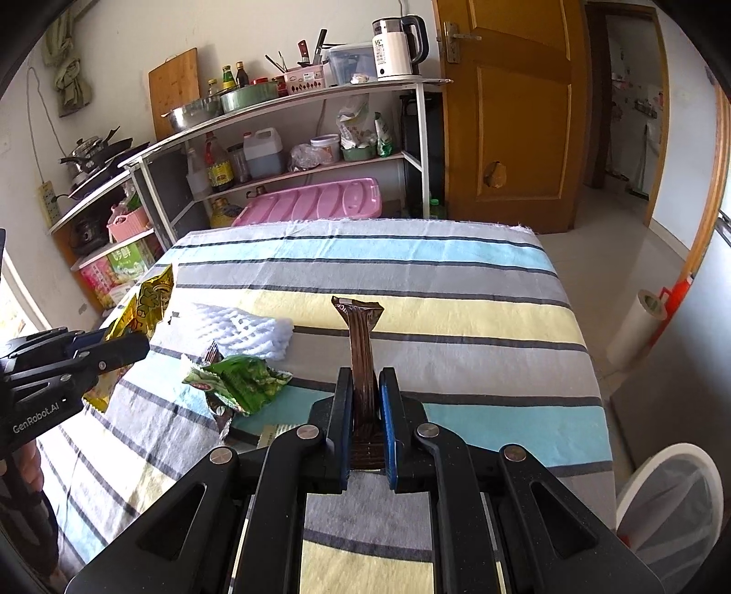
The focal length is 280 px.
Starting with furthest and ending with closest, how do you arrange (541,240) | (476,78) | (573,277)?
(541,240), (573,277), (476,78)

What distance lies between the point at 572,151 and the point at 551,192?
25.2 centimetres

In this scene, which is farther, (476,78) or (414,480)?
(476,78)

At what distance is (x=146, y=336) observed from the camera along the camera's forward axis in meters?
0.137

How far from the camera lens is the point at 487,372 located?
0.184 metres

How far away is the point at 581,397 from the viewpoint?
0.151m

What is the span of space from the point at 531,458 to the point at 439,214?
45.35 inches

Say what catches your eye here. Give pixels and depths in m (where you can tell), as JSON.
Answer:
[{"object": "clear liner", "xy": [672, 498]}, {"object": "crumpled green snack packet", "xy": [242, 379], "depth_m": 0.171}, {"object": "narrow brown ribbed wrapper", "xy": [361, 343], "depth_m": 0.121}]

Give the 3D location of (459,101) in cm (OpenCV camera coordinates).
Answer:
(35.8, -76.5, 79.3)

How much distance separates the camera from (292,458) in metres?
0.065

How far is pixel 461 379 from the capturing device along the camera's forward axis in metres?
0.183

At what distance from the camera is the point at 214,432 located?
0.563 feet

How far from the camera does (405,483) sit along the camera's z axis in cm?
6.4

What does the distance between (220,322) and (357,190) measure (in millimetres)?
884

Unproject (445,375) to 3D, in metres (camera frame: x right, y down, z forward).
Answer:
(0.057, 0.048, 0.188)

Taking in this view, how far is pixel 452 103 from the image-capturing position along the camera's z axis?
31.57 inches

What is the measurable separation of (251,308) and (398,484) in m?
0.243

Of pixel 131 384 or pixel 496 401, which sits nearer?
pixel 496 401
